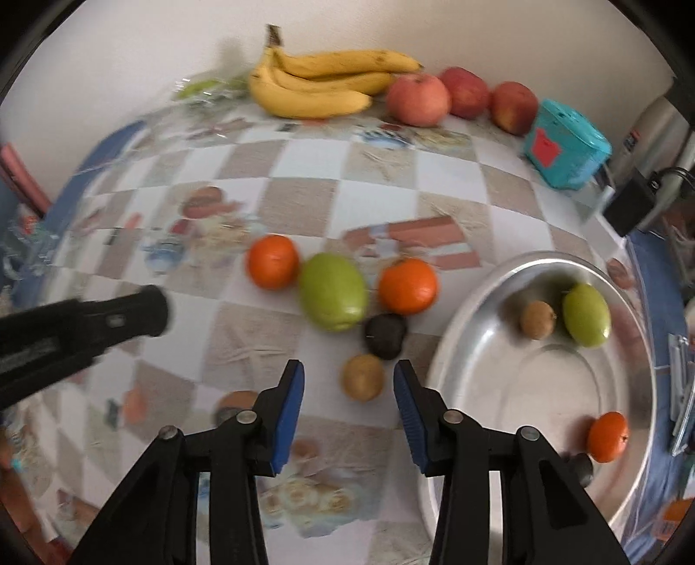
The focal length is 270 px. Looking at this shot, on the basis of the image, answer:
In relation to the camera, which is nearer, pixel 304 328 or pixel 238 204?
pixel 304 328

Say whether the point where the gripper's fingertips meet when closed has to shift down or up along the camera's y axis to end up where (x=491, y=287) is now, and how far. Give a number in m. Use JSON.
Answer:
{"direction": "up", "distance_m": 0.043}

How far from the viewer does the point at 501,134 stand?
0.254 metres

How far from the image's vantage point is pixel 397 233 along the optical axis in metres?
0.191

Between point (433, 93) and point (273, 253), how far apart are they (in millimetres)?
233

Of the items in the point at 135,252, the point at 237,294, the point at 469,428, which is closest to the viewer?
the point at 469,428

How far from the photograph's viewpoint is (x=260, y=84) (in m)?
0.240

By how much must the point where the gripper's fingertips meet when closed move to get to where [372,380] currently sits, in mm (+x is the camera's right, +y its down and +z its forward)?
(13, 7, 7)

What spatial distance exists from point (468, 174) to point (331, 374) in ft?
0.703

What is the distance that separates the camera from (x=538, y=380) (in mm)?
144

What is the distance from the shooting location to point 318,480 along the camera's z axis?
0.424ft

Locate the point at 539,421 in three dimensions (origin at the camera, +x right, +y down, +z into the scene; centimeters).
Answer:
(13.2, 8.4, 13.2)

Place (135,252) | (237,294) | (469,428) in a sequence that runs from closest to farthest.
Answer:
1. (469,428)
2. (237,294)
3. (135,252)

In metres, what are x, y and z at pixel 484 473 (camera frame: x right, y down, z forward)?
(0.034, 0.043, 0.049)

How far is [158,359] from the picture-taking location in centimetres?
16.1

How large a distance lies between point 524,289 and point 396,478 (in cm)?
14.7

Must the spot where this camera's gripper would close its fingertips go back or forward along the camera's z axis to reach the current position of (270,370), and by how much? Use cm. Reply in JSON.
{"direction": "forward", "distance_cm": 2.8}

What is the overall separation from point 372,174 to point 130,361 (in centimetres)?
26.1

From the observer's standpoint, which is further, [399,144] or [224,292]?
[399,144]

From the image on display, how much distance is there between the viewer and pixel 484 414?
0.452 feet

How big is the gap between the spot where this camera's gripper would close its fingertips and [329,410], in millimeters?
35

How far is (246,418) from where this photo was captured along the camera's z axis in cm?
7.2

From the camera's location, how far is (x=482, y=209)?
198 millimetres

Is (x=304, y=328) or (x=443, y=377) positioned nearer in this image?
(x=443, y=377)

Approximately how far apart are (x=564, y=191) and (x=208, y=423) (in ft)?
1.333

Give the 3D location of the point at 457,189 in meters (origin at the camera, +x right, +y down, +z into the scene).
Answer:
(0.098, -0.096, 0.207)

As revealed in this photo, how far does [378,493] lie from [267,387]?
0.309ft
